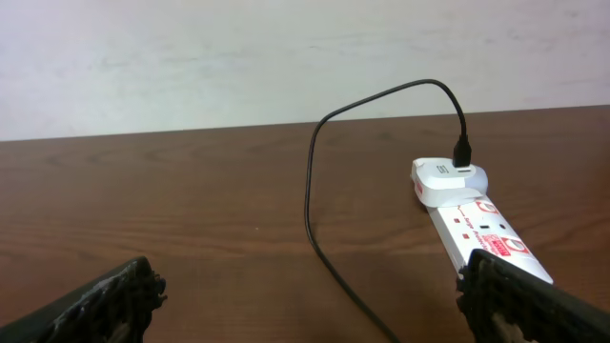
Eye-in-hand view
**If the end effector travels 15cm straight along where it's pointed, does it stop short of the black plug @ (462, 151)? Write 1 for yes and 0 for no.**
1

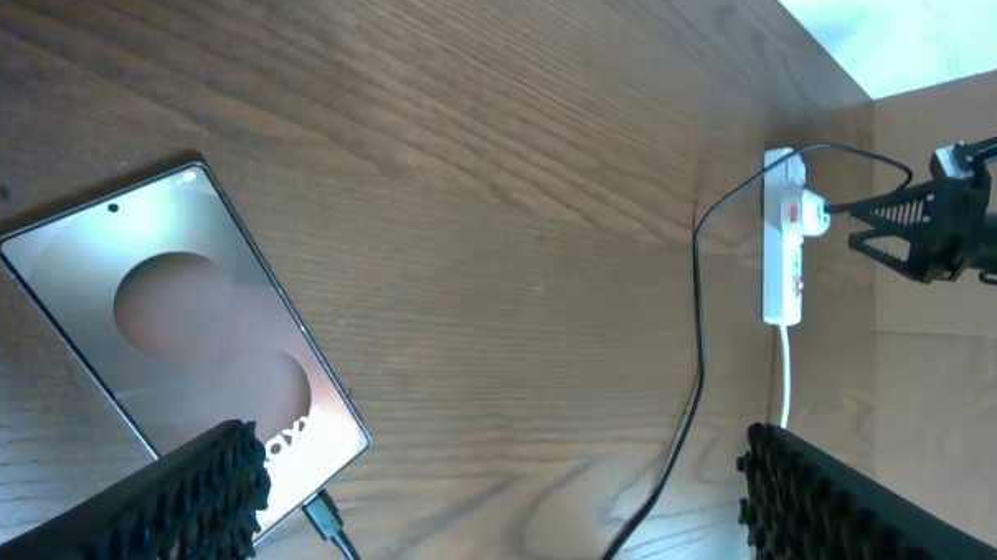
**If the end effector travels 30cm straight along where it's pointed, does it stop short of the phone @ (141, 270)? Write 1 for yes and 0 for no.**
0

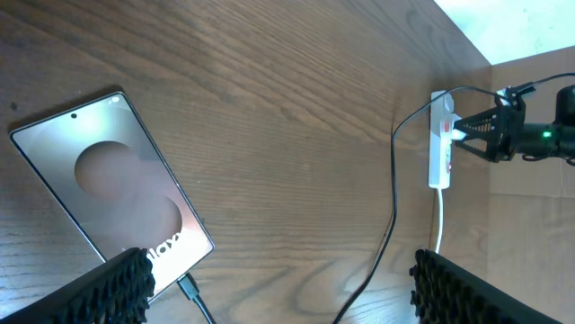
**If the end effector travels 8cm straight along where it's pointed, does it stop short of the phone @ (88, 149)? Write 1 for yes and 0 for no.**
1

